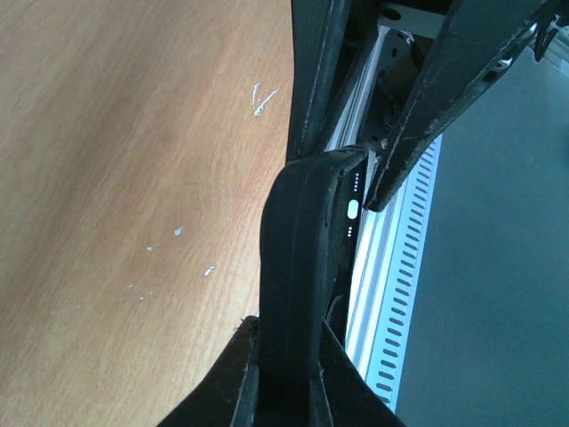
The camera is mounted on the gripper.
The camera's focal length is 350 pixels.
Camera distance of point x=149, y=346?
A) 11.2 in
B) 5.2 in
A) 11.2 in
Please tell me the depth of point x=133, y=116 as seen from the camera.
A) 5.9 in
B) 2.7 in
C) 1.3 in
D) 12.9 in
D) 12.9 in
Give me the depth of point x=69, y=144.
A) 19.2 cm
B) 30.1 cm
B) 30.1 cm
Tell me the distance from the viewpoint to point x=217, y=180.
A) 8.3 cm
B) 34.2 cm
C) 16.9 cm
B) 34.2 cm
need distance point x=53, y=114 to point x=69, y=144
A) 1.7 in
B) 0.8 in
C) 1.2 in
C) 1.2 in
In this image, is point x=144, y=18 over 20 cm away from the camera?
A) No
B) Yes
B) Yes
